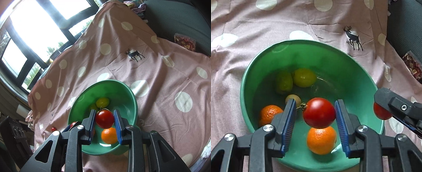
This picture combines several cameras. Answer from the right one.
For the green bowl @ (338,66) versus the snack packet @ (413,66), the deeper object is the snack packet.
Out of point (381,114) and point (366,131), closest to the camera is point (366,131).
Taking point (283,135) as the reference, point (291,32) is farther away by 259 millimetres.
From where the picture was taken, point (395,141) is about 68 millimetres away.
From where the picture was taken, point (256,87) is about 190 millimetres away.
